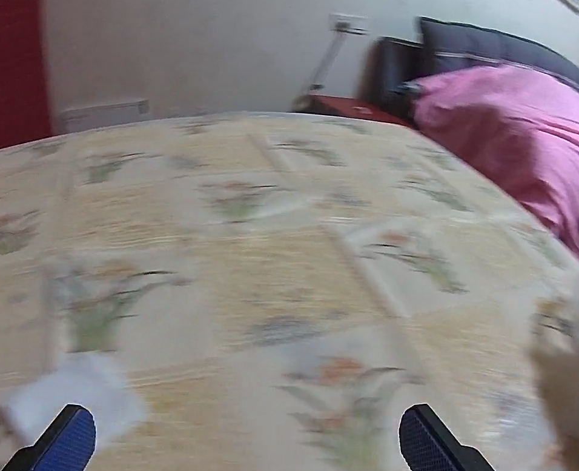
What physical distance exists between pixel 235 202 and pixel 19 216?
187 mm

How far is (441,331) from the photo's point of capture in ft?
0.711

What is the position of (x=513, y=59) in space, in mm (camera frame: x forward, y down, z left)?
(1557, -973, -1179)

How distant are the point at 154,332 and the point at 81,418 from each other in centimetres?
9.8

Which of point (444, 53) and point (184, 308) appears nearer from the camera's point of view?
point (184, 308)

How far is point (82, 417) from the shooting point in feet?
0.287

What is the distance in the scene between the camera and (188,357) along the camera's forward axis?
6.87 inches

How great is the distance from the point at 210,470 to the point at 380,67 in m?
1.865

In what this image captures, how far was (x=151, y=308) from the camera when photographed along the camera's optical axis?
0.198m

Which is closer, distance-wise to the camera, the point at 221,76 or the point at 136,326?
the point at 136,326

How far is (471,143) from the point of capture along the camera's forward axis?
117.2cm

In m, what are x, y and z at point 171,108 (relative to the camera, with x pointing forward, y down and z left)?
(1.613, -0.605, 0.528)

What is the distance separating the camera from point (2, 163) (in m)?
0.343

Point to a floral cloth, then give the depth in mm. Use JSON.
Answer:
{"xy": [248, 249], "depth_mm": 254}

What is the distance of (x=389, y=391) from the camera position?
17.6cm

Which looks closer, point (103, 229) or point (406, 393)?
point (406, 393)

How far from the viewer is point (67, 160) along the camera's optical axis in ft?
1.138

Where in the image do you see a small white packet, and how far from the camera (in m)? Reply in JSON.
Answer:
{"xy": [78, 394], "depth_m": 0.140}

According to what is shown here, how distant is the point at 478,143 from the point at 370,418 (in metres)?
1.222
